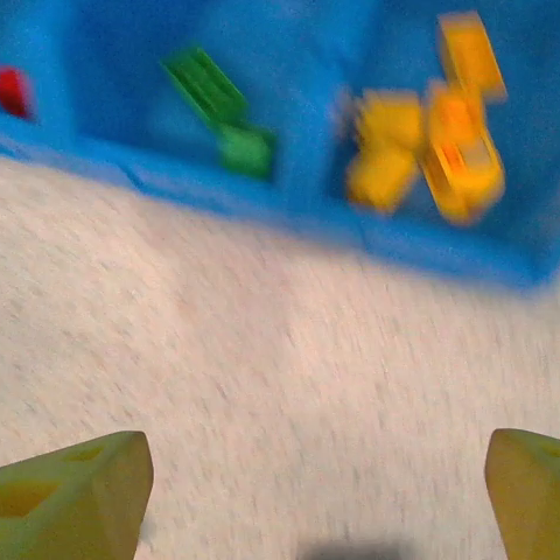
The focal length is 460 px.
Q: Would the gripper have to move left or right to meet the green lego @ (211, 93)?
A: Left.
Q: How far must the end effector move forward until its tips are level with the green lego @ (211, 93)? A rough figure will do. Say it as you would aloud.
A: Twenty-nine centimetres.
